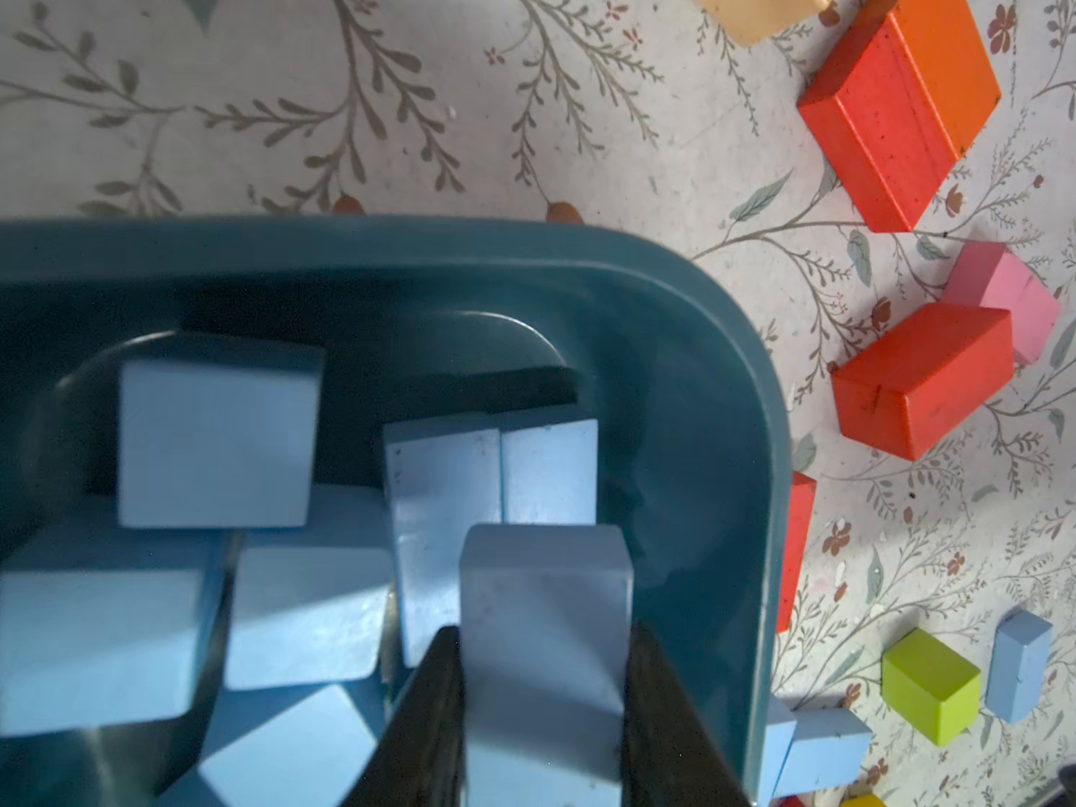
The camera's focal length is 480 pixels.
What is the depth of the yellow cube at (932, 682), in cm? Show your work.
Real size ≈ 3.9 cm
Edge pixels: (904, 717), (957, 654)
Apparent size = √((957 - 904)² + (717 - 654)²) = 82 px
Distance from the camera = focal length · real size / apparent size = 480 · 3.9 / 82 = 22.8 cm
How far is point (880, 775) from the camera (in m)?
0.261
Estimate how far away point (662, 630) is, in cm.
12.6
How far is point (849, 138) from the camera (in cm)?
14.6
